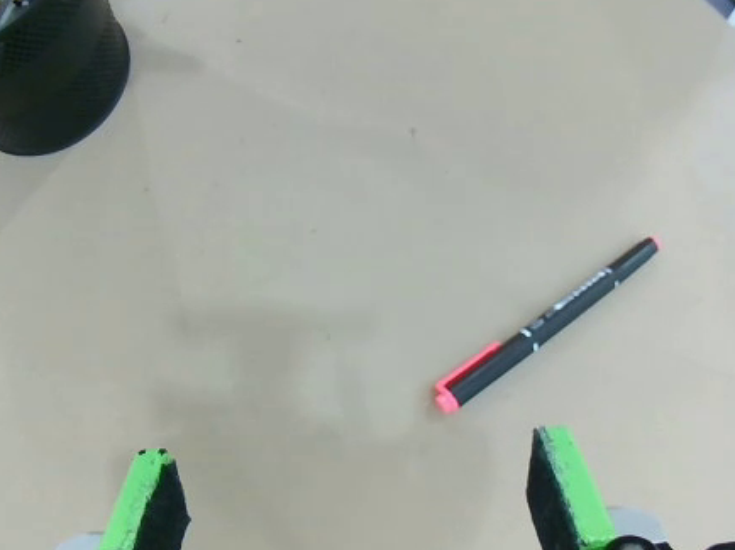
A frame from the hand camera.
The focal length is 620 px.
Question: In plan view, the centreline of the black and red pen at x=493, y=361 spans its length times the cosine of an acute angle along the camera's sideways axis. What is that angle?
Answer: 34 deg

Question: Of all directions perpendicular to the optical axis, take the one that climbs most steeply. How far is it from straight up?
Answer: 77 deg

